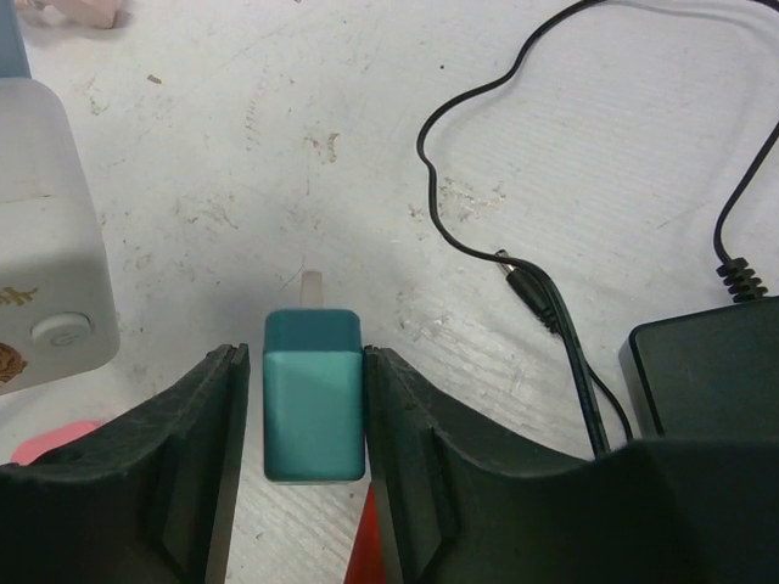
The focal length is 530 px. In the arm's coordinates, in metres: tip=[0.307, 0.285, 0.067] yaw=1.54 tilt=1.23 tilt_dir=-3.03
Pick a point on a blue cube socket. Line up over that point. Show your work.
Blue cube socket: at (312, 337)
Going straight down, the gripper lands at: (303, 355)
Gap right in the image ≈ 0.008 m
Gap up in the image ≈ 0.001 m
Image right, in the arm's axes = (cos(yaw), sin(yaw)) = (cos(1.54), sin(1.54)) = (0.031, 1.000)
Image up, in the arm's axes = (-sin(yaw), cos(yaw)) = (-1.000, 0.031)
Move = gap right × image right + gap up × image up = 0.008 × (0.031, 1.000) + 0.001 × (-1.000, 0.031) = (-0.001, 0.008) m
Target = tip + move = (0.307, 0.285) + (-0.001, 0.008) = (0.306, 0.293) m
Distance to move = √((-0.001)² + 0.008²) = 0.008 m
Lined up to begin with (within 0.02 m)? 0.008 < 0.02, so yes
